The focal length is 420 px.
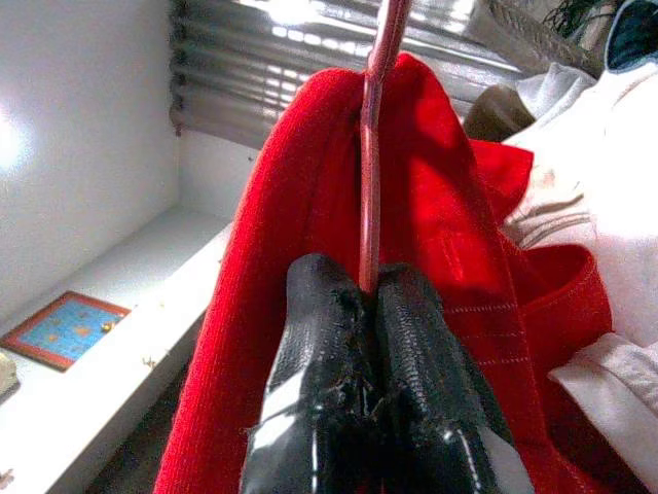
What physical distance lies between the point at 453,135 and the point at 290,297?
8.4 cm

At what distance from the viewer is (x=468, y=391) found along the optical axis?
0.059m

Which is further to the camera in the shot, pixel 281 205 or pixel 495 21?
pixel 495 21

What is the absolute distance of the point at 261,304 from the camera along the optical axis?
92 millimetres

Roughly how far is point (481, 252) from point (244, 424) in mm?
79

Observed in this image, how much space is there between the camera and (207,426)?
78 millimetres

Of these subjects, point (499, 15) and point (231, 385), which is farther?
point (499, 15)

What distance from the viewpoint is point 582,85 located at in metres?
0.888

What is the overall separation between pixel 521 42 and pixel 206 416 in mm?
1084

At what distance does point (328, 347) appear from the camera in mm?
62

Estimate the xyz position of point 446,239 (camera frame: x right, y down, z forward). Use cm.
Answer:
(3.5, -0.1, 12.5)

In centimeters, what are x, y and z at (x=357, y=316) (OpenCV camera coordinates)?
(0.5, 1.2, 6.8)

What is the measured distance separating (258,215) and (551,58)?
41.36 inches

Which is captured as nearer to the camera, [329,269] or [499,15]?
[329,269]

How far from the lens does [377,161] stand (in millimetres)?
106

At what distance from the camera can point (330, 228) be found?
4.32 inches

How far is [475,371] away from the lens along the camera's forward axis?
62 mm
